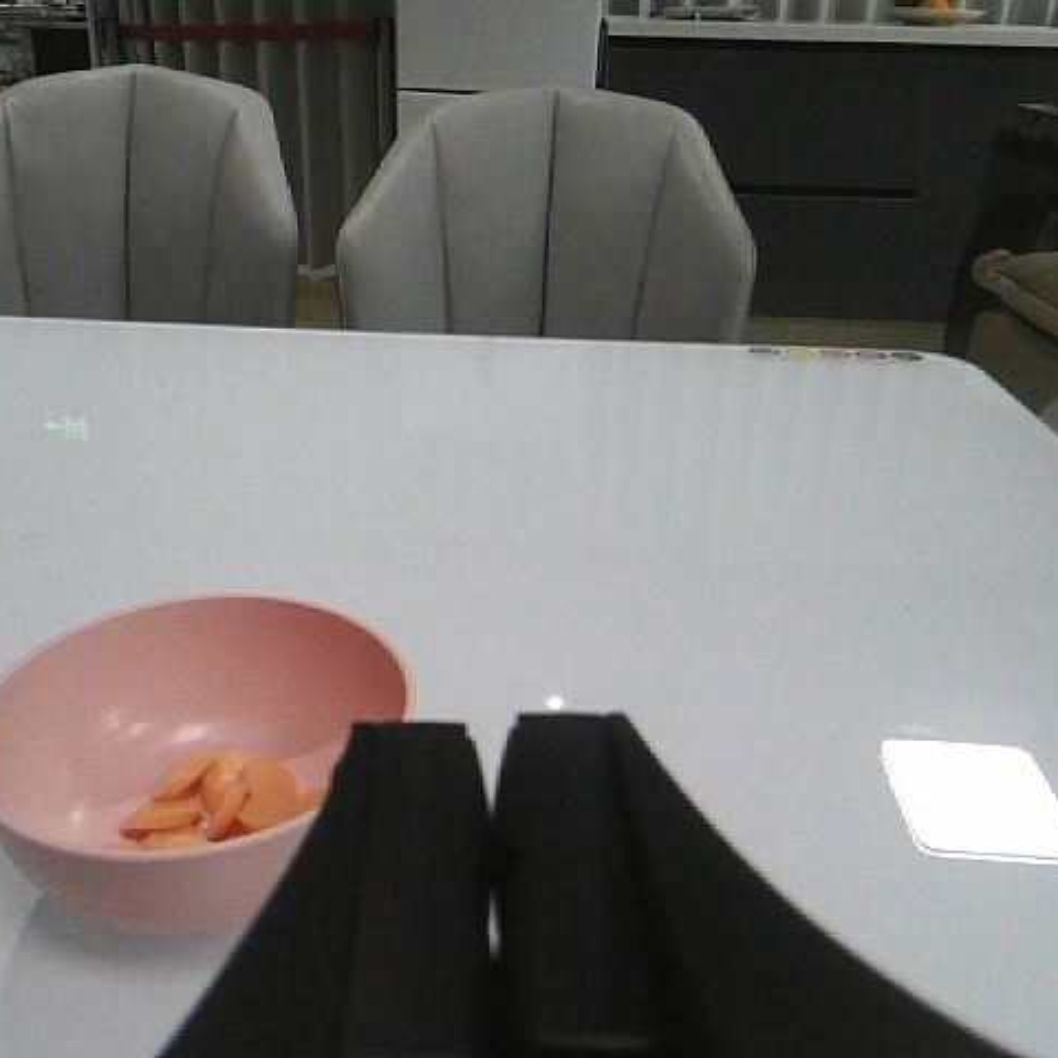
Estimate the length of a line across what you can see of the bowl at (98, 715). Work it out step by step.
True size ~ 12.5 cm
Edge pixels: (50, 896), (277, 598)
Size in pixels = sqrt((277 - 50)**2 + (896 - 598)**2) = 375 px
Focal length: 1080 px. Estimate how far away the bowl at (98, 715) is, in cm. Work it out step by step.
Distance from the camera = focal length * true size / size in pixels = 1080 * 12.5 / 375 = 36.0 cm
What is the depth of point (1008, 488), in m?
0.67
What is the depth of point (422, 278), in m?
1.26
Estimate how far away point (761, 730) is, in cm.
43.4
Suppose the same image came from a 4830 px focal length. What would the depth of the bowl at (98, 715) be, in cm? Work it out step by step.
Distance from the camera = focal length * true size / size in pixels = 4830 * 12.5 / 375 = 161.0 cm
